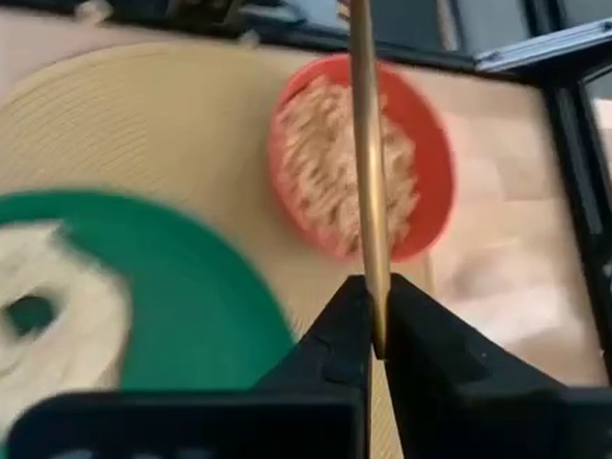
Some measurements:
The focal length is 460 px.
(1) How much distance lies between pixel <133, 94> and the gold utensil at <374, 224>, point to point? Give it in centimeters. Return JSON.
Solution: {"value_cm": 28}
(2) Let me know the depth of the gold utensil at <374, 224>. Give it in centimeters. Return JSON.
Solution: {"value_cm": 10}
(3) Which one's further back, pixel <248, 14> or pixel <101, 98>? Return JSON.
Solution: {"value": "pixel <248, 14>"}
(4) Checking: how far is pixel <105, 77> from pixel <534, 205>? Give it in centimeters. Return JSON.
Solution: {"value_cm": 45}
